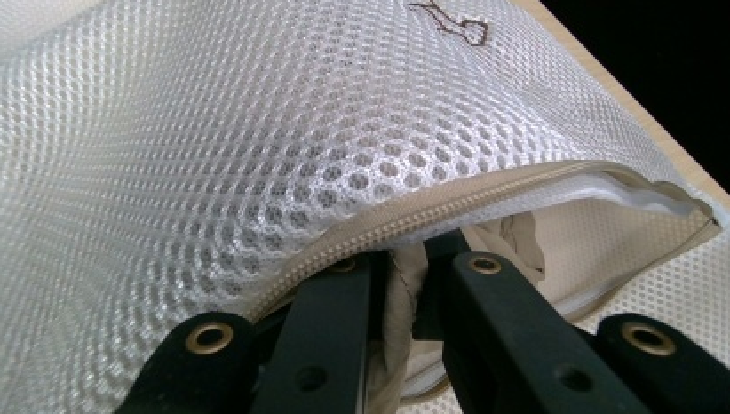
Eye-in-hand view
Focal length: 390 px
**From where this photo was taken, how far away is the spot at (134, 64)?**
From the viewpoint of this photo, the spot at (134, 64) is 15.7 cm away.

**What distance separates the spot at (142, 226) from the spot at (215, 146)?**
In the real scene, the spot at (142, 226) and the spot at (215, 146) are separated by 3.3 cm, point to point.

**How much distance separates the camera from the spot at (253, 313)?**
The range from the camera to the spot at (253, 313) is 7.7 cm.

**Who's farther from the camera here, the spot at (142, 226) or the spot at (450, 134)?**
Seen from the camera, of the spot at (142, 226) and the spot at (450, 134) the further one is the spot at (142, 226).

**Find which of the spot at (295, 224) and the spot at (215, 146) lies farther from the camera.**
Depth comparison of the spot at (295, 224) and the spot at (215, 146): the farther is the spot at (215, 146).

**Looking at this photo, what's the depth of the spot at (377, 208)?**
Looking through the camera, the spot at (377, 208) is about 7.6 cm away.

